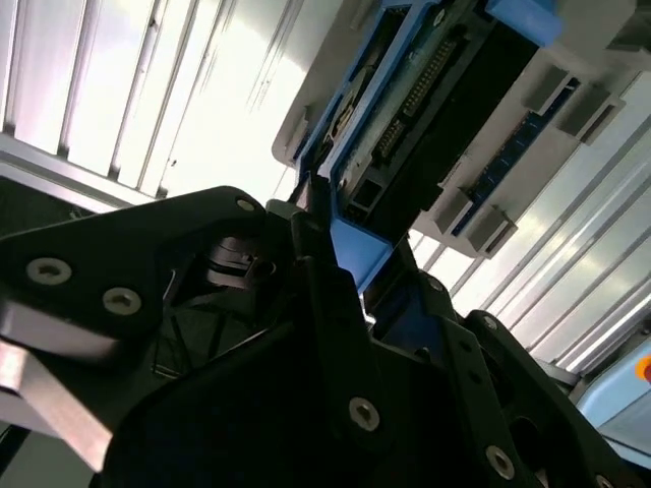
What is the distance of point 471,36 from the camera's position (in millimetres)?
98

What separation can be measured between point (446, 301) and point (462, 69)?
0.206ft

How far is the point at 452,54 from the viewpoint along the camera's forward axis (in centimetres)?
10.2

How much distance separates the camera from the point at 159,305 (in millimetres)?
68

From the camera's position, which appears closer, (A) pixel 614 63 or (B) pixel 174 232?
(B) pixel 174 232

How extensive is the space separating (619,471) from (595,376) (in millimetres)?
441

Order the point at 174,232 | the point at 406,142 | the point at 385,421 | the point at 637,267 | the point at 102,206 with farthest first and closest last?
the point at 637,267 > the point at 102,206 > the point at 406,142 > the point at 174,232 > the point at 385,421

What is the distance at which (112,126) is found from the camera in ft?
0.997

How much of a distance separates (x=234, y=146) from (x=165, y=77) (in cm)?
6.8

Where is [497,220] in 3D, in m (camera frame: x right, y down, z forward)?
(0.140, -0.018, 0.324)

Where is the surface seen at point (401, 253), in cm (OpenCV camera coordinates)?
(2.6, 0.4, 13.6)

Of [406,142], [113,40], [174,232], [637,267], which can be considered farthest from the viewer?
[637,267]

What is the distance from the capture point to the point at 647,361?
38.6 centimetres

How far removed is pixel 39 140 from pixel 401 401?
0.344 m

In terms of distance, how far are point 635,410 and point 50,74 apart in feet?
2.052

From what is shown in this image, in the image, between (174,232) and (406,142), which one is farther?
(406,142)

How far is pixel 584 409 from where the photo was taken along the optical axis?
429 millimetres

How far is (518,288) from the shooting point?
387 millimetres

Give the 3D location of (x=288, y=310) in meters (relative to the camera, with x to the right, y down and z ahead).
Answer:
(-0.008, 0.015, 0.090)

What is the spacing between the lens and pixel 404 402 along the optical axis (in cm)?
7.9

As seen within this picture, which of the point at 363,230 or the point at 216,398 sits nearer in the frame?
the point at 216,398

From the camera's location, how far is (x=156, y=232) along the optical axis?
0.083 meters
